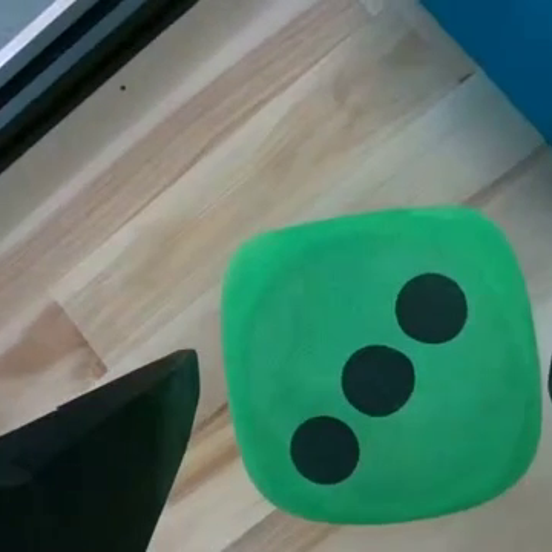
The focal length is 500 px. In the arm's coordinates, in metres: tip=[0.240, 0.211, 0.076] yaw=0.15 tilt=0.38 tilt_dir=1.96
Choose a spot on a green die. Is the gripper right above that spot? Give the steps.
Green die: pixel (381, 338)
Where the gripper would land: (378, 360)
Error right in the picture ≈ 0.000 m
Error up in the picture ≈ 0.006 m
Picture right, in the arm's axes = (cos(yaw), sin(yaw)) = (cos(0.15), sin(0.15)) = (0.989, 0.149)
Picture up, in the arm's axes = (-sin(yaw), cos(yaw)) = (-0.149, 0.989)
Move = error right × picture right + error up × picture up = 0.000 × (0.989, 0.149) + 0.006 × (-0.149, 0.989) = (-0.001, 0.006) m
Target = tip + move = (0.240, 0.211) + (-0.001, 0.006) = (0.239, 0.217) m
Length of the move = √((-0.001)² + 0.006²) = 0.006 m
Lined up (within 0.02 m)? 0.006 < 0.02, so yes
